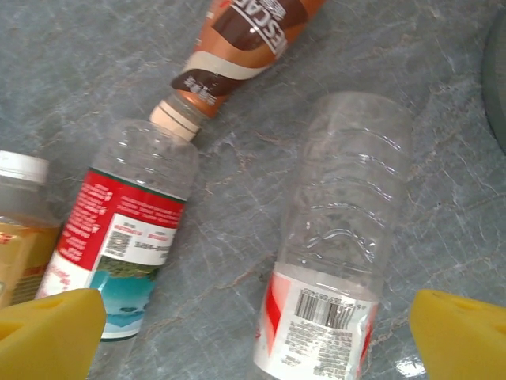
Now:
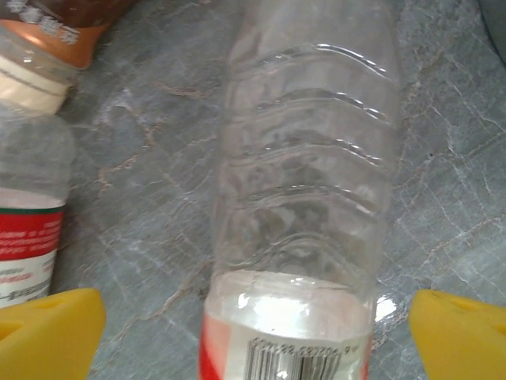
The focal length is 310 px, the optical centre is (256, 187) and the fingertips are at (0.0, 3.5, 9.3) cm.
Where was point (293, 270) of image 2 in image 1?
[332, 254]
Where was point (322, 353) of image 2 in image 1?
[343, 304]
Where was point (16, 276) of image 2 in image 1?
[162, 237]
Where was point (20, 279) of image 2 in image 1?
[163, 239]
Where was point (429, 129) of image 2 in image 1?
[439, 185]
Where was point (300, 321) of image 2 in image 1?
[332, 283]
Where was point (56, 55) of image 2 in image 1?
[201, 110]
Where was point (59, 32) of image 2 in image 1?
[207, 98]
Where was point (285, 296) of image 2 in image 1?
[325, 267]
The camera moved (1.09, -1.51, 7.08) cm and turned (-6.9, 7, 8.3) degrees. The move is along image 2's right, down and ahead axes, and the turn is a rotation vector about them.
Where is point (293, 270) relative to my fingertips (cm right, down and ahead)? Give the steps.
Same point in image 1: (332, 254)
Lens distortion: small
With the camera's turn undone = (332, 254) rotated by (6.9, -7, -8.3) degrees = (298, 206)
Parallax in y = 206 - 270 = -64 px
Pixels from centre = 206 - 187 = 19 px
Depth = (focal length · move down - pixels from centre · move ahead) / parallax = (310 · (-1.51) - 19 · 7.08) / (-64) = (-468.1 - 134.52) / (-64) = -602.62 / (-64) = 9.4 cm
Right of the camera = (x - centre x) · depth / focal length = (293 - 256) · 9.4 / 310 = 1.1 cm
Down from the camera = (y - centre y) · depth / focal length = (270 - 187) · 9.4 / 310 = 2.5 cm
Offset = (right, down, depth) - fingertips = (1.1, 2.5, 9.4) - (0.0, 3.5, 9.3) = (1.1, -1.0, 0.1) cm
Between the fingers? maybe
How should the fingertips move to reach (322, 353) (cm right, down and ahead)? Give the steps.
Same point in image 1: (343, 304)
Lens distortion: small
With the camera's turn undone = (343, 304) rotated by (6.9, -7, -8.3) degrees = (313, 250)
Parallax in y = 250 - 353 = -103 px
Pixels from centre = 250 - 187 = 63 px
Depth = (focal length · move down - pixels from centre · move ahead) / parallax = (310 · (-1.51) - 63 · 7.08) / (-103) = (-468.1 - 446.04) / (-103) = -914.14 / (-103) = 8.9 cm
Right of the camera = (x - centre x) · depth / focal length = (322 - 256) · 8.9 / 310 = 1.9 cm
Down from the camera = (y - centre y) · depth / focal length = (353 - 187) · 8.9 / 310 = 4.8 cm
Offset = (right, down, depth) - fingertips = (1.9, 4.8, 8.9) - (0.0, 3.5, 9.3) = (1.9, 1.3, -0.4) cm
Between the fingers? yes
